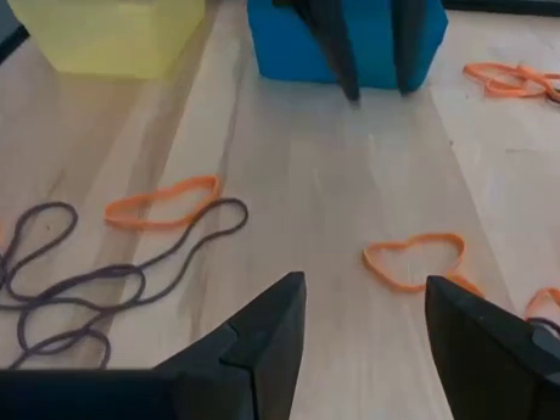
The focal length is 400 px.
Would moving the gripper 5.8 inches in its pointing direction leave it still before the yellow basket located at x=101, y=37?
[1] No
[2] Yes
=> 2
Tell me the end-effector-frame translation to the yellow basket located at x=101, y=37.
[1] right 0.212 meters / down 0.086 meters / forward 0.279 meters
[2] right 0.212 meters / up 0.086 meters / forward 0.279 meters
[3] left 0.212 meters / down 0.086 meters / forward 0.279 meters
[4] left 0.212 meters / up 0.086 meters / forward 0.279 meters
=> 4
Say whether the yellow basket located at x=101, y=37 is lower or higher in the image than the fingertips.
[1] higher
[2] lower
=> 1
